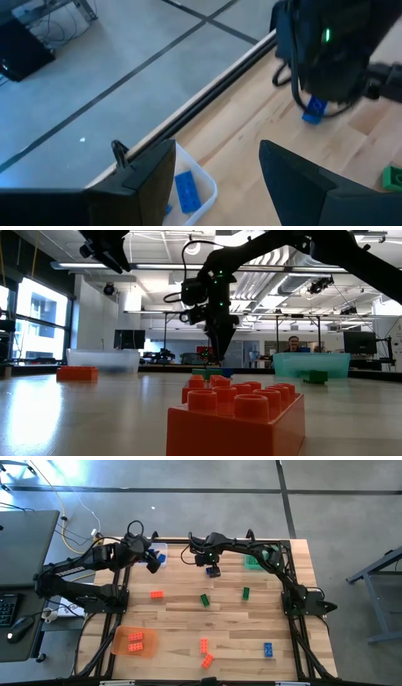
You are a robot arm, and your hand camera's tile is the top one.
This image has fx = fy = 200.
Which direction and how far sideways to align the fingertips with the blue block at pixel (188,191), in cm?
Left by 3.5 cm

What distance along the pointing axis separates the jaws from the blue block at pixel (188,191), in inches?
7.3 in

